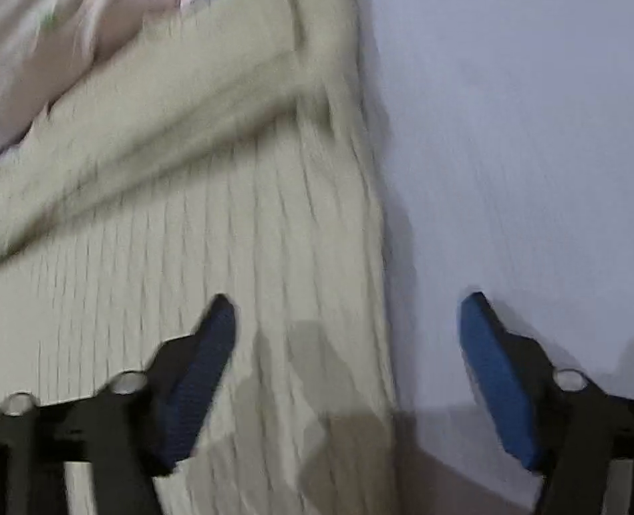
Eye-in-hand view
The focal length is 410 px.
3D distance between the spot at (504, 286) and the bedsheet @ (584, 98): 7.0 centimeters
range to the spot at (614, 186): 9.4 centimeters
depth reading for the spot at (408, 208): 11.7 centimeters
